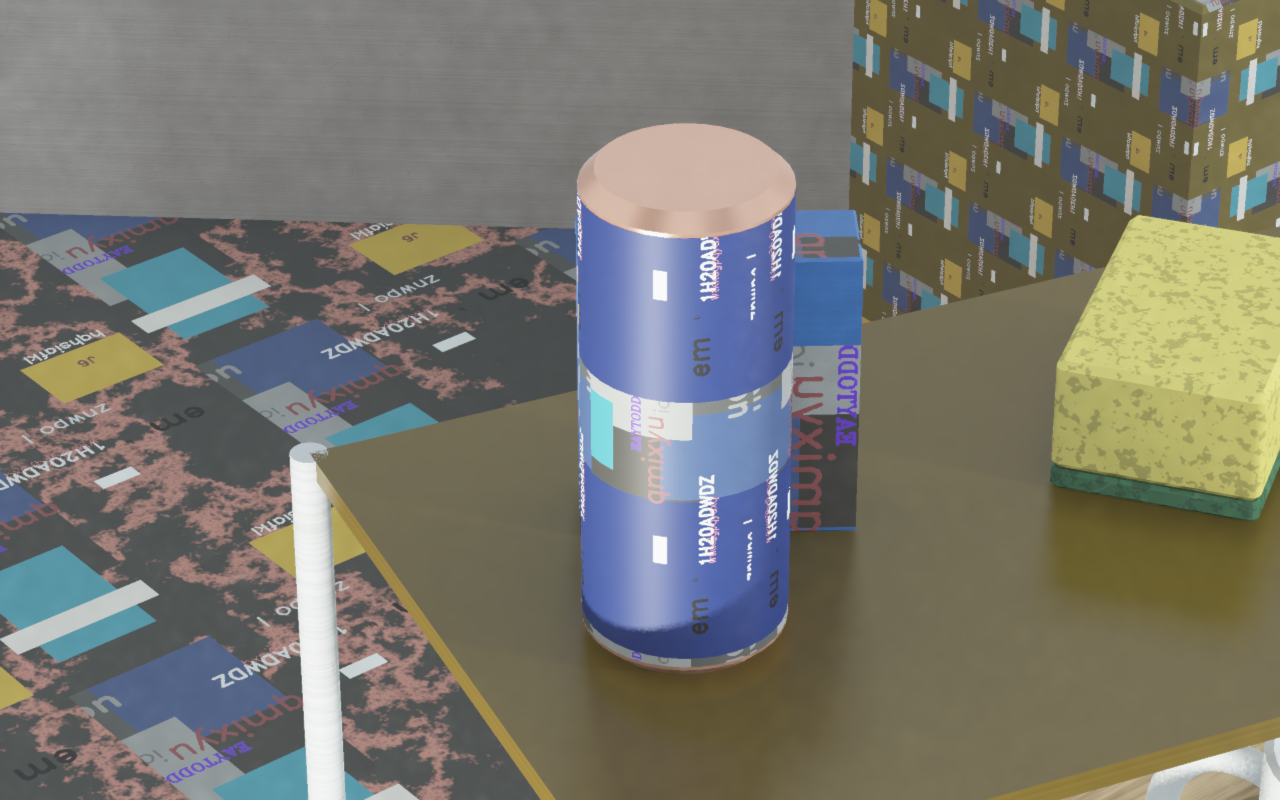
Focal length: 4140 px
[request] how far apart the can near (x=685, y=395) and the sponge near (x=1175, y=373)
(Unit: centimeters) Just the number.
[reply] 16.3
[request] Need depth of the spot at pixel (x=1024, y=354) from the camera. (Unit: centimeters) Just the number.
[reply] 118.6
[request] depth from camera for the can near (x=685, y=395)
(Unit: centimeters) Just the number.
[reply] 100.3
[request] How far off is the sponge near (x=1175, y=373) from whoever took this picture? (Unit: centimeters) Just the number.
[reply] 110.0
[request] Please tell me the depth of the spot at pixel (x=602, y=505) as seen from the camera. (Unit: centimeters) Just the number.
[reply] 103.2
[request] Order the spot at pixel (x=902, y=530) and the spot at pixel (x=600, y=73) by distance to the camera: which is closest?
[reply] spot at pixel (x=902, y=530)
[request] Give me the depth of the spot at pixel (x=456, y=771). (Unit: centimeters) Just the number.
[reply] 327.1
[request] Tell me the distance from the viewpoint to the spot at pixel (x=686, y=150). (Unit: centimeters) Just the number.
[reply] 100.8
